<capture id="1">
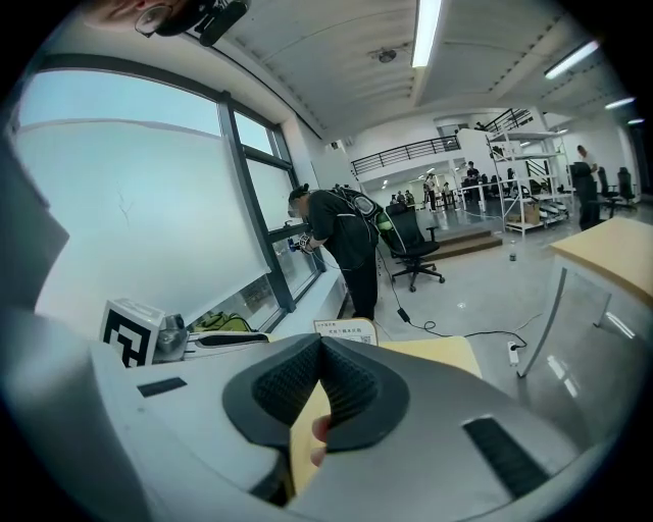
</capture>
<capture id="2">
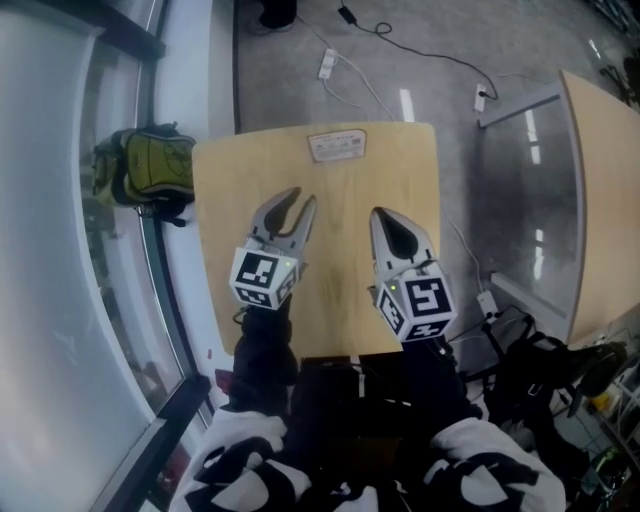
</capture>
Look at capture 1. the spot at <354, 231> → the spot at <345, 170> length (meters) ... 1.1
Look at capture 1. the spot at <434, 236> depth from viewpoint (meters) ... 1.6
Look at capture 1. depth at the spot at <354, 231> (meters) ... 1.1
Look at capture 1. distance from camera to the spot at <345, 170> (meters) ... 1.7
